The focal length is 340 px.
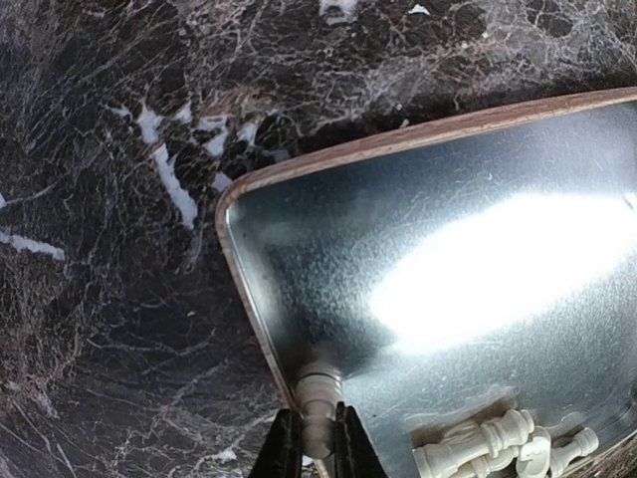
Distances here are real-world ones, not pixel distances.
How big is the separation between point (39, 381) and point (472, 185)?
0.196 m

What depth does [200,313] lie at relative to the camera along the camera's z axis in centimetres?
10.4

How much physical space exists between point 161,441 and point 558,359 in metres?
0.168

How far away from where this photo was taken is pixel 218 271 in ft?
0.327

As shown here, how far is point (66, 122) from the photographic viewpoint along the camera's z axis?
8.9cm

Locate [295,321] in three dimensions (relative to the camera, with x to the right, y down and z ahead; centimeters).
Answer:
(-0.4, 2.4, 10.0)

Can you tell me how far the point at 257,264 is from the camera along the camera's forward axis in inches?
3.75

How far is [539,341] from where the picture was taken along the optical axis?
0.334ft

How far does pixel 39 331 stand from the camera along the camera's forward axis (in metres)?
0.110

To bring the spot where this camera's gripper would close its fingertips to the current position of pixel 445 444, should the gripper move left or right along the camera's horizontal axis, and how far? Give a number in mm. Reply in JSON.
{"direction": "right", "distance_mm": 51}

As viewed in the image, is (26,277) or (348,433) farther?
(26,277)

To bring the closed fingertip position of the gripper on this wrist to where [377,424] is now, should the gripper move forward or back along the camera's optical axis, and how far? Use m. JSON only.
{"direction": "forward", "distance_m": 0.019}

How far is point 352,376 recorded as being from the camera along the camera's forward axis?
0.105m

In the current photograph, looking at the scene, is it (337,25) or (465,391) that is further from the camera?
(465,391)

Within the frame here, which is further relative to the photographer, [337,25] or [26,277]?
[26,277]

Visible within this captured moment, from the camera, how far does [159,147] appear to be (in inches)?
3.59

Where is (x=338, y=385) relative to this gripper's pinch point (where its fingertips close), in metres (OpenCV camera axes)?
(0.007, -0.007, 0.011)

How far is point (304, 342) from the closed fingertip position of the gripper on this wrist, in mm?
25

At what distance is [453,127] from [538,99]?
0.114 ft

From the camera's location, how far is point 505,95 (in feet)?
0.276

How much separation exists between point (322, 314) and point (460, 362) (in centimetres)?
5.2

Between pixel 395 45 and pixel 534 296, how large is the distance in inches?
3.57

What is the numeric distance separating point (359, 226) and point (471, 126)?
4.2 centimetres

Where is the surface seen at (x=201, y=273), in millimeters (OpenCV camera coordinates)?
(-33, 10, 100)

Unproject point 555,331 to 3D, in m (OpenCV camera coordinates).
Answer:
(0.091, 0.034, 0.101)
